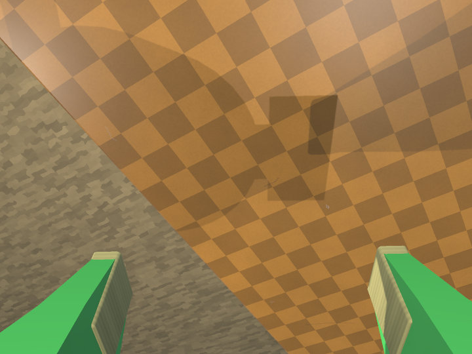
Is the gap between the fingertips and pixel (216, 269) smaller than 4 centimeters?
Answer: No.
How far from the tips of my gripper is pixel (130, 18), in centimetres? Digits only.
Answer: 9.7
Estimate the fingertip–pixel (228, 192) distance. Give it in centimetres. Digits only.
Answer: 6.2
